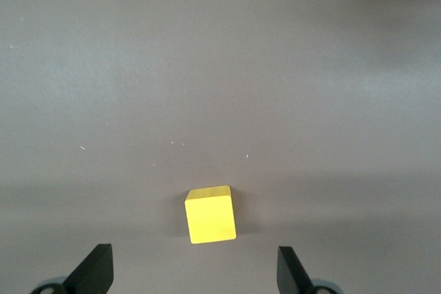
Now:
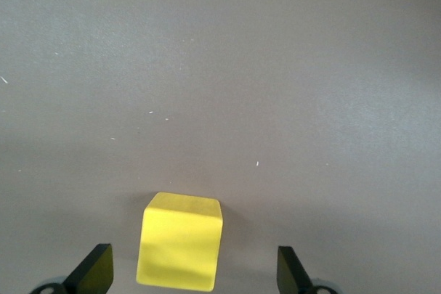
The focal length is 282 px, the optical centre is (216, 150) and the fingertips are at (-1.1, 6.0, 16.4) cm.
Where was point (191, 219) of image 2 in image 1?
[212, 200]
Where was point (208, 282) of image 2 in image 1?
[232, 234]
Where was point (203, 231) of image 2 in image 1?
[221, 206]
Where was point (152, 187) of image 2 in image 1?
[185, 188]
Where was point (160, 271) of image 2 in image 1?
[203, 234]
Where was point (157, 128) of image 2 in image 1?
[179, 151]
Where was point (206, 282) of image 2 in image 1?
[231, 234]
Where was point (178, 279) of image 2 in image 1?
[214, 236]
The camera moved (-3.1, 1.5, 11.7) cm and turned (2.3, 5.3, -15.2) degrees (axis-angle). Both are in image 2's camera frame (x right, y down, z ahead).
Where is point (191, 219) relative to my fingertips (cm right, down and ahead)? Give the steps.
Match in image 1: (212, 200)
Lens distortion: small
Corrected for the turn = (212, 200) rotated by (-2.3, -5.3, 15.2) degrees = (171, 206)
Disparity in x = 171 − 191 = -20 px
Pixels from centre = 171 − 216 = -45 px
Depth = (focal length × move right − pixels from centre × move ahead) ÷ disparity = (282 × (-3.1) − (-45) × 11.7) ÷ (-20) = (-874.2 − (-526.5)) ÷ (-20) = -347.7 ÷ (-20) = 17.4 cm
Right of the camera = (x − centre x) × depth ÷ focal length = (191 − 216) × 17.4 ÷ 282 = -1.5 cm
Down from the camera = (y − centre y) × depth ÷ focal length = (219 − 150) × 17.4 ÷ 282 = 4.3 cm
From the fingertips = (right, down, depth) − fingertips = (-1.5, 4.3, 17.4) − (-1.1, 6.0, 16.4) = (-0.4, -1.7, 1.0) cm
Is that point where the fingertips would close? maybe
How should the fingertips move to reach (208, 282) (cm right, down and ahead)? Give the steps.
Match in image 1: (232, 234)
Lens distortion: small
Corrected for the turn = (232, 234) rotated by (-2.3, -5.3, 15.2) degrees = (182, 244)
Disparity in y = 244 − 282 = -38 px
Pixels from centre = 244 − 150 = 94 px
Depth = (focal length × move down − pixels from centre × move ahead) ÷ disparity = (282 × 1.5 − 94 × 11.7) ÷ (-38) = (423 − 1099.8) ÷ (-38) = -676.8 ÷ (-38) = 17.8 cm
Right of the camera = (x − centre x) × depth ÷ focal length = (208 − 216) × 17.8 ÷ 282 = -0.5 cm
Down from the camera = (y − centre y) × depth ÷ focal length = (282 − 150) × 17.8 ÷ 282 = 8.3 cm
From the fingertips = (right, down, depth) − fingertips = (-0.5, 8.3, 17.8) − (-1.1, 6.0, 16.4) = (0.6, 2.3, 1.4) cm
Is that point where the fingertips would close? no
